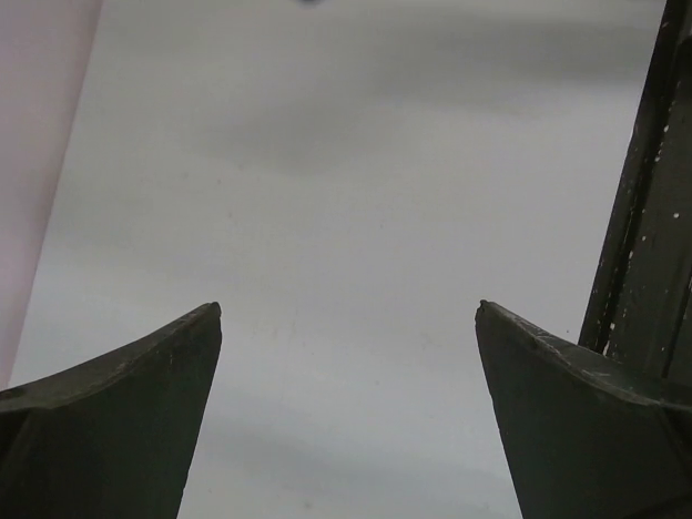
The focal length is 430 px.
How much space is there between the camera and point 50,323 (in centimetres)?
60.0

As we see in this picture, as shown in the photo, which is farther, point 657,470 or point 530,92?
point 530,92

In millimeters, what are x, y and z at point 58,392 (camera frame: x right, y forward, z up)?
(-52, 78, -24)

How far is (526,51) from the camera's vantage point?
0.473 m

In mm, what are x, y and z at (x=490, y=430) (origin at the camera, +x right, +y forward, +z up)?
(157, 465, -186)

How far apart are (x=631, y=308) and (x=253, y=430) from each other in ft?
1.461

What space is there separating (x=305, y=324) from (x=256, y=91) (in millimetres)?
297

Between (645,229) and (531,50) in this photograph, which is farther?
(531,50)

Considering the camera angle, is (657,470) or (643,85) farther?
(643,85)

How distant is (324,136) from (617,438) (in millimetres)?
492

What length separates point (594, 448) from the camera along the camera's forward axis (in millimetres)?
76

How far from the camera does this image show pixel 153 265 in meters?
0.568

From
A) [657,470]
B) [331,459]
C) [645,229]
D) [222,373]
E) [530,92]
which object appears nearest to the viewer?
[657,470]

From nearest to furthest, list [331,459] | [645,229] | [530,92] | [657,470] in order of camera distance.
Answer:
[657,470] → [645,229] → [530,92] → [331,459]

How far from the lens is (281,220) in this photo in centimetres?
53.1

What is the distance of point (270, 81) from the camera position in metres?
0.542

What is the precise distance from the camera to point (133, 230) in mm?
577

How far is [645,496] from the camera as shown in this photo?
67mm

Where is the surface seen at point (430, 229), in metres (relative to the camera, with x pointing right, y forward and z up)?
(0.096, 0.489, 0.034)

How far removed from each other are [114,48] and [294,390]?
1.713ft

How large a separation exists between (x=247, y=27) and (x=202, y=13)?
0.070 metres

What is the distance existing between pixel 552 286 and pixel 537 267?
0.025 meters

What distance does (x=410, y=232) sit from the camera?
19.45 inches
